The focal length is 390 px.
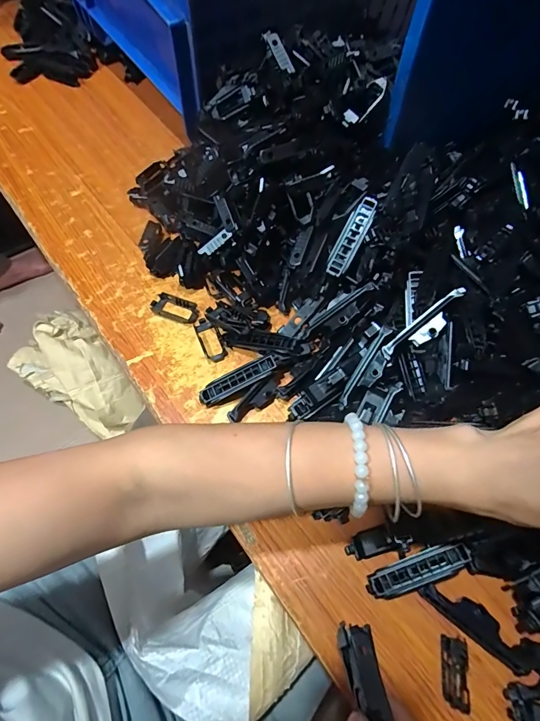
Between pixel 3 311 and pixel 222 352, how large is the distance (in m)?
0.966

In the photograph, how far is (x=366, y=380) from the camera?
0.332m

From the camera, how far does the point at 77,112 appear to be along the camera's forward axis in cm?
55.8

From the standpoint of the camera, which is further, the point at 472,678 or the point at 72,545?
the point at 472,678

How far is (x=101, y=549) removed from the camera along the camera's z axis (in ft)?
0.712

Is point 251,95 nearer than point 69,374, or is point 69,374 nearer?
point 251,95

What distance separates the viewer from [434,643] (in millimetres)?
281

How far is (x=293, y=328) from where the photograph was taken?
14.77 inches

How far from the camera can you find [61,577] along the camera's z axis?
1.234ft

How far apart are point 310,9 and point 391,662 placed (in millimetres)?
640

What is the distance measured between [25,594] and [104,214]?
407 millimetres

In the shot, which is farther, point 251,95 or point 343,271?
point 251,95

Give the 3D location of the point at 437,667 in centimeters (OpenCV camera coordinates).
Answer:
(11.8, 21.6, 27.4)

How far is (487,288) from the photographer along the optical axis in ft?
1.089

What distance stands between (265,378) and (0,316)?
1.026 m

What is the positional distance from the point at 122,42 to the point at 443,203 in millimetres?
522

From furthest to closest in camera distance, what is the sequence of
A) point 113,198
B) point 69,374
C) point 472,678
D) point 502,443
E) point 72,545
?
1. point 69,374
2. point 113,198
3. point 472,678
4. point 502,443
5. point 72,545

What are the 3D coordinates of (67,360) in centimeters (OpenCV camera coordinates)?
(-42.1, -0.1, 80.8)

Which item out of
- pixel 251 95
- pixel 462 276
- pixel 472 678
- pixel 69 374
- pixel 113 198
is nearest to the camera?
pixel 472 678

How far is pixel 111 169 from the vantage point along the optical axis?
50.4 cm

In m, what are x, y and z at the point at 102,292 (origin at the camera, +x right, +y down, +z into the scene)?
(-0.180, -0.073, 0.419)

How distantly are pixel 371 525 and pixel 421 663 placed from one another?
0.307 feet

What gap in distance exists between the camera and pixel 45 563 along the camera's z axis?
0.624ft
